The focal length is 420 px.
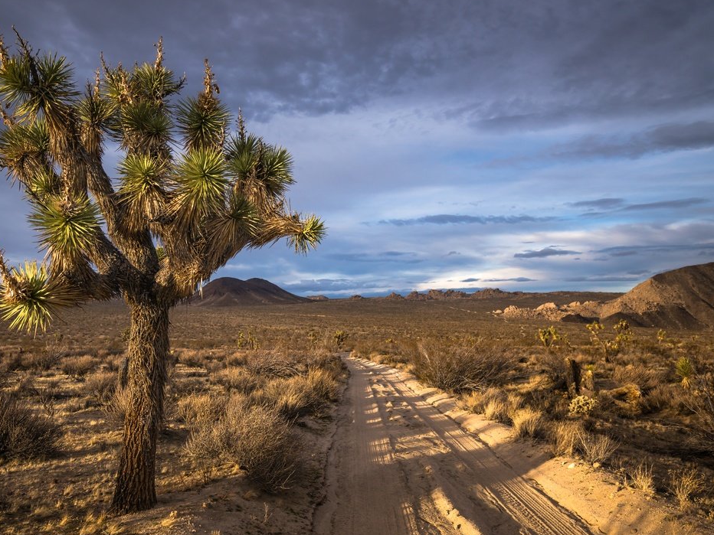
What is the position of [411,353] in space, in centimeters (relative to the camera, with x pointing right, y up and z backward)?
(282, -461, -2294)

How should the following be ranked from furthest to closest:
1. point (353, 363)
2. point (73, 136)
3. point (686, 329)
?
point (686, 329), point (353, 363), point (73, 136)

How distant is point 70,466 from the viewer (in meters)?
6.77

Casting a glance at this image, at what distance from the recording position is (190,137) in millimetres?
6601

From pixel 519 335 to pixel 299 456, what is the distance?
35786 mm

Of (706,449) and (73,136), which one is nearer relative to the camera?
(73,136)

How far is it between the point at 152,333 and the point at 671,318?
66.8m

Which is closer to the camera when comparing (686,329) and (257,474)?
(257,474)

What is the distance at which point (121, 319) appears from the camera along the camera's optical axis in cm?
5175

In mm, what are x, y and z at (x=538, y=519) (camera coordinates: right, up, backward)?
(2510, -3523, -6198)

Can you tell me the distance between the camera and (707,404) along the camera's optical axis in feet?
31.6

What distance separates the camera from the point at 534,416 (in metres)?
9.69

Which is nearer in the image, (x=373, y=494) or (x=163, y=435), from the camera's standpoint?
(x=373, y=494)

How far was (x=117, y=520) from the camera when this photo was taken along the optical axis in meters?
5.01

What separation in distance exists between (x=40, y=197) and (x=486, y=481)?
8.35 m

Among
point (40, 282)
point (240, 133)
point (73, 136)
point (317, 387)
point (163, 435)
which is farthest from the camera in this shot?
point (317, 387)

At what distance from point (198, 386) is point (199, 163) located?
1029cm

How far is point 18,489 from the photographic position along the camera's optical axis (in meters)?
5.79

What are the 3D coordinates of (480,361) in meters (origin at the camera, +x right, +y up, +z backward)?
(4.31, -3.34, -15.49)

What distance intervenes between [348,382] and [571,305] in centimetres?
7496

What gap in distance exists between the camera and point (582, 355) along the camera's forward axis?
71.1ft

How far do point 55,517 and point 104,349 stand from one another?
59.9 ft

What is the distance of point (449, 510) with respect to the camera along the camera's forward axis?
6.29 metres
